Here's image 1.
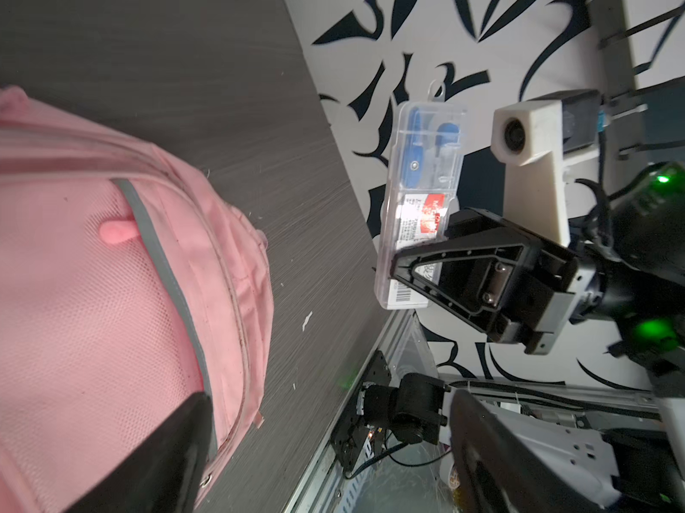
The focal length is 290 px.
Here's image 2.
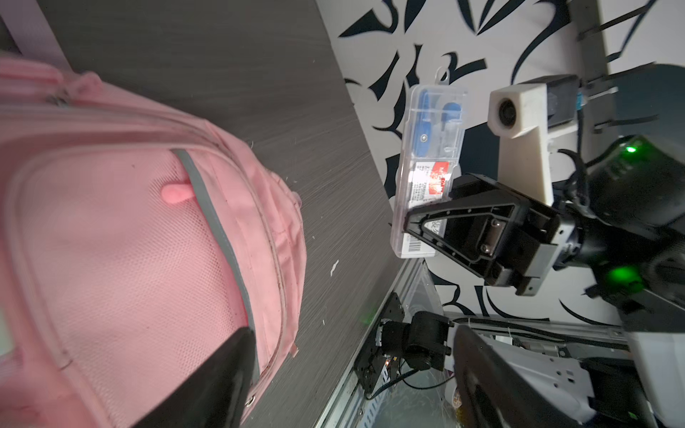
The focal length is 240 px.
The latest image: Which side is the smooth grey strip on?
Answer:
left
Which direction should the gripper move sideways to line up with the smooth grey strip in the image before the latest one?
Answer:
left
